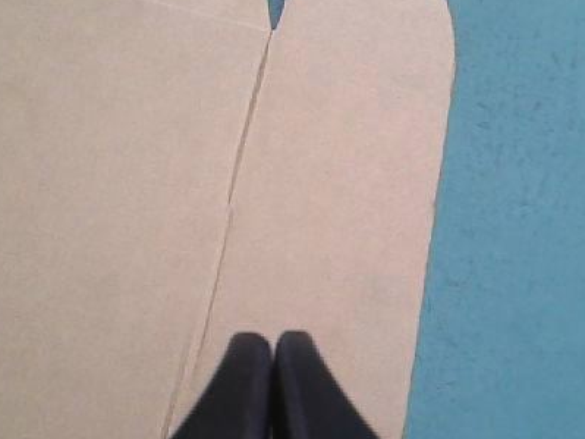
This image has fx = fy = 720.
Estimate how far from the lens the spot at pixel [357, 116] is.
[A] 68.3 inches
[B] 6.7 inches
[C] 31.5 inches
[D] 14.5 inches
[D]
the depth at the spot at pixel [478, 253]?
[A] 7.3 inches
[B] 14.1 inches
[B]
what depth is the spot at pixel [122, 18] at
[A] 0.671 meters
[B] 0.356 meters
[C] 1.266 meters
[B]
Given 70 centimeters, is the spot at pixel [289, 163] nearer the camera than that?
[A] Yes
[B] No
[A]
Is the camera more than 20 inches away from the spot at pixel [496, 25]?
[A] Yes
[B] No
[B]
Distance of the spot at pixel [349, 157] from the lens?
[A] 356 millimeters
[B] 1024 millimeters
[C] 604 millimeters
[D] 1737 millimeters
[A]
